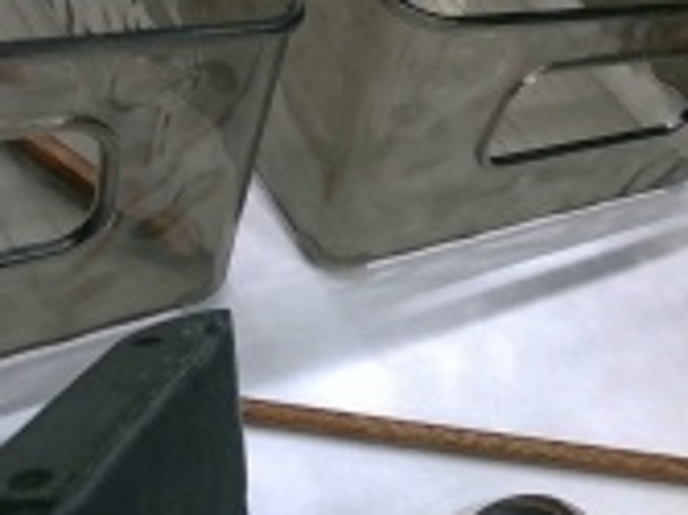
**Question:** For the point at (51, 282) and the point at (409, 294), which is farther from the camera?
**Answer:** The point at (409, 294)

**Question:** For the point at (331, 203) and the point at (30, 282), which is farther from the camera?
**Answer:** The point at (331, 203)

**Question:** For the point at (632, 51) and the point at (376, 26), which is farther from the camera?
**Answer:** The point at (632, 51)

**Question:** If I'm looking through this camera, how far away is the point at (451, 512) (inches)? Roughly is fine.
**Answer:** 7 in

